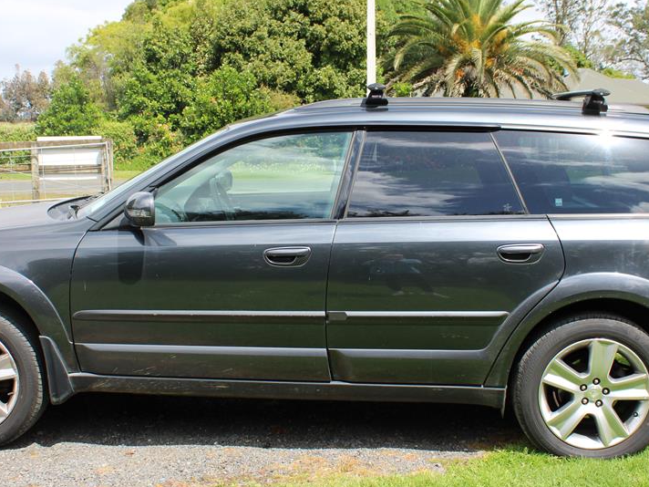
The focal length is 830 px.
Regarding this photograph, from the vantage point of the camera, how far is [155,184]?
4380 millimetres

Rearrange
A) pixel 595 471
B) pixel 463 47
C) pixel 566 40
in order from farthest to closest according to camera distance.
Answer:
pixel 566 40 > pixel 463 47 > pixel 595 471

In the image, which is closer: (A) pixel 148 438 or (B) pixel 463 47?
(A) pixel 148 438

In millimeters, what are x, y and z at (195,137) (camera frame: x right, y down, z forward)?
(-4711, -3886, 30381)

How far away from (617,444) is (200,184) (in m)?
2.48

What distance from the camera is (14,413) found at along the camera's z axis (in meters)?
4.27

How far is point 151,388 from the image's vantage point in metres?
4.33

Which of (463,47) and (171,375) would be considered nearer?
(171,375)

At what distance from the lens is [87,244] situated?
14.0 ft

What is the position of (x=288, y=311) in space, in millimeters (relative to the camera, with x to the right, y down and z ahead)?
(-177, 335, 4107)

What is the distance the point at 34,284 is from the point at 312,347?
146 centimetres

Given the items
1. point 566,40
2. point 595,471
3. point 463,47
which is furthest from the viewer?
point 566,40

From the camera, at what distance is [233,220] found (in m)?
4.28

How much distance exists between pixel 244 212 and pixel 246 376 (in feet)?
2.74

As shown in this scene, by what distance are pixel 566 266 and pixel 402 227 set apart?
81cm

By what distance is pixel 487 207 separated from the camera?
13.6 feet

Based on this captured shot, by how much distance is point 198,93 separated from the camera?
3264 cm

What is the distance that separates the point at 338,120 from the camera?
437cm

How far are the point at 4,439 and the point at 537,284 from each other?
2.81 meters

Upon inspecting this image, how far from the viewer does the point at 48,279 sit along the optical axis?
13.9 feet

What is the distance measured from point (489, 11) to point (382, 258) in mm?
27251

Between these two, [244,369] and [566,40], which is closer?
[244,369]

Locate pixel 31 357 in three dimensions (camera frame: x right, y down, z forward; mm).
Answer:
(-1492, 578, 4254)
